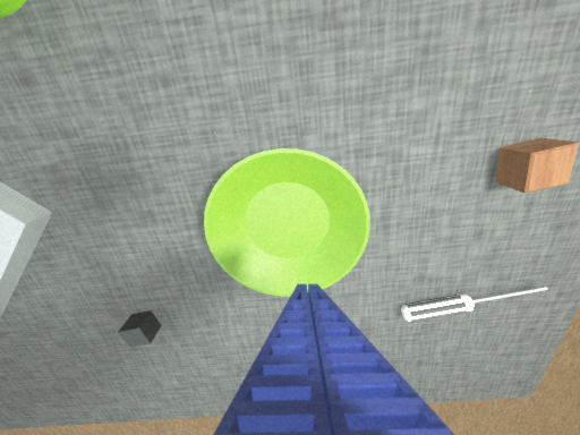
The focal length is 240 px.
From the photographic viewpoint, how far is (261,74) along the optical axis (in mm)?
175

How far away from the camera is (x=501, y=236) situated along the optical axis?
232mm

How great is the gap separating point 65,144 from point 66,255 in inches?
4.69

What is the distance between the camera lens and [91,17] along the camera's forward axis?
0.530 ft

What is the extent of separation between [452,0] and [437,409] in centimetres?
233.1

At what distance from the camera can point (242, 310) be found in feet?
0.90

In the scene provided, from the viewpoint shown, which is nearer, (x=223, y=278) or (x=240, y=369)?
(x=223, y=278)

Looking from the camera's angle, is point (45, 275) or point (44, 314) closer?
point (45, 275)

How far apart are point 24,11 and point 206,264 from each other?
0.750ft

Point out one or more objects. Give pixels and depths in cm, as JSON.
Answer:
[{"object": "block", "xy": [139, 329], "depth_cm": 25.4}, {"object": "cube", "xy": [536, 164], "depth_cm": 17.1}, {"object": "plate", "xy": [287, 221], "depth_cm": 22.2}, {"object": "screwdriver", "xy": [450, 305], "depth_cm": 25.0}]

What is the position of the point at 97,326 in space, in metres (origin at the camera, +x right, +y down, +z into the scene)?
(-0.234, 0.133, 0.288)

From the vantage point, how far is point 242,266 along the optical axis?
228 mm

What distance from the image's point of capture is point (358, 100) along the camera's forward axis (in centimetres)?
18.2

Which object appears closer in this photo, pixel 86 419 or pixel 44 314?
pixel 44 314

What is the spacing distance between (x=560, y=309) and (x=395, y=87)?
1.059 feet

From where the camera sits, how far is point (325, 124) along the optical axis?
189mm

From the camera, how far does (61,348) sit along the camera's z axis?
0.30m

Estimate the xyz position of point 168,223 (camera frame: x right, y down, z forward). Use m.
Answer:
(-0.118, 0.006, 0.228)
